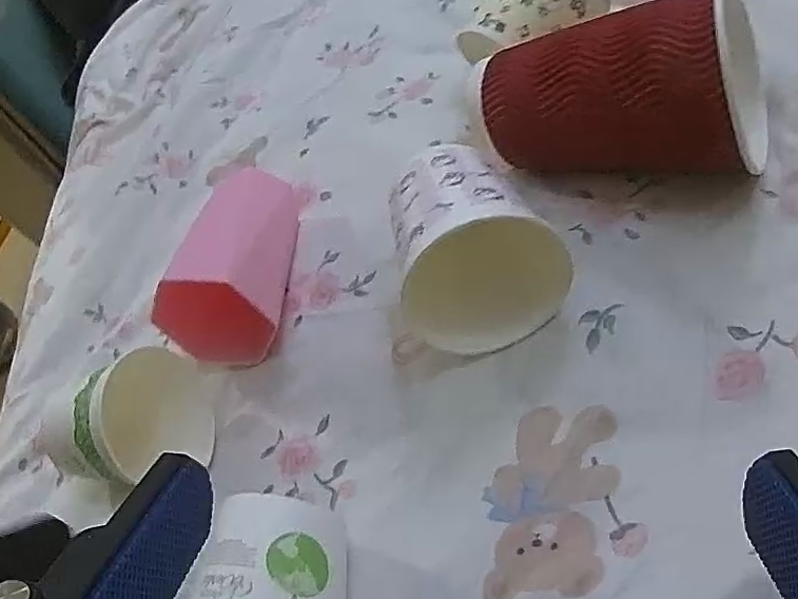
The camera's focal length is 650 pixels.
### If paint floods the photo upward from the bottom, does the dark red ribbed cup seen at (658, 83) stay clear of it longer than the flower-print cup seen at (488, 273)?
Yes

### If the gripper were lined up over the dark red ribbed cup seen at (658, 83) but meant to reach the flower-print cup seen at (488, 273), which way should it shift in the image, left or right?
Left

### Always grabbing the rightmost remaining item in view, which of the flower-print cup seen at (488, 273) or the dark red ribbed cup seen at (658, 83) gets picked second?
The flower-print cup

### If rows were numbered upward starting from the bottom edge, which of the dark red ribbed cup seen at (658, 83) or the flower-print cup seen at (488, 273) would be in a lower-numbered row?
The flower-print cup

